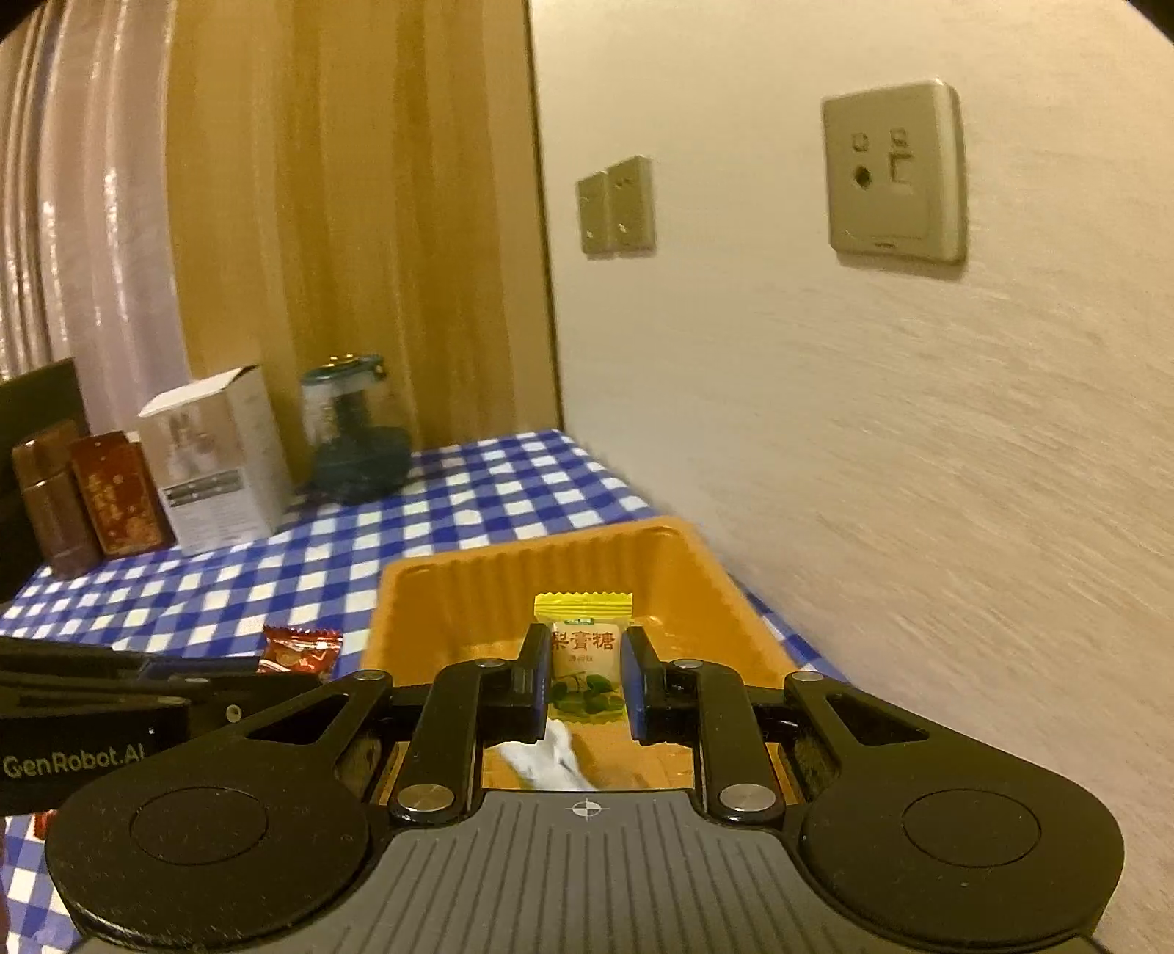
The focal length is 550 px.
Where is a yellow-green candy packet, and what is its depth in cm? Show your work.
Pixel: (588, 624)
Endpoints: (583, 593), (583, 721)
Apparent size = 721 - 593 = 128 px
True size: about 3.5 cm
Depth = focal length * true size / apparent size = 550 * 3.5 / 128 = 15.0 cm
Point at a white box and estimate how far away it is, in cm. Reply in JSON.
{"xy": [210, 439], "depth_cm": 50.1}
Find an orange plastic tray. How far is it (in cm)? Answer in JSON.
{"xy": [450, 607], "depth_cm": 37.2}
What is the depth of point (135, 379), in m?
1.186
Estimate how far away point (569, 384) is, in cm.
74.2
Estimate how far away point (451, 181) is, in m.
0.613
